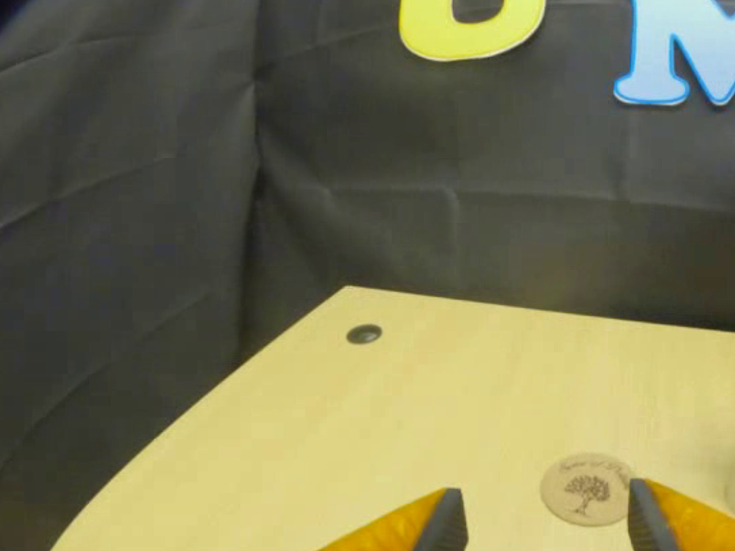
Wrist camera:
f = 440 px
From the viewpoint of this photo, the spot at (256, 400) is 22.9 inches away.
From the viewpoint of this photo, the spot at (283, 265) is 50.5 inches away.
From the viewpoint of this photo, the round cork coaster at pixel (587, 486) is 12.7 inches away.
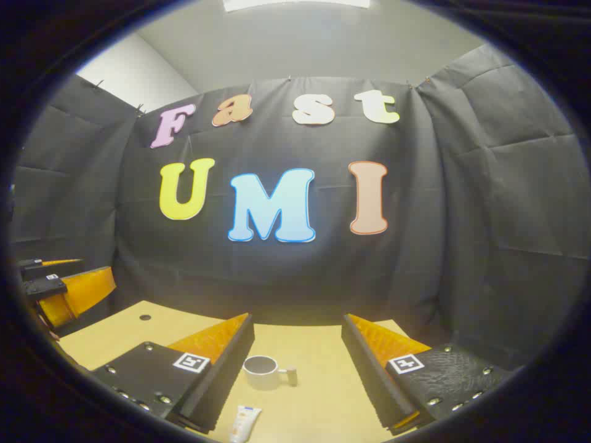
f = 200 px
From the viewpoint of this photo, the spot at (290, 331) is 24.7 inches away.
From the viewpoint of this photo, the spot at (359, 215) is 28.3 inches away.
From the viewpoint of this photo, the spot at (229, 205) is 31.5 inches away.
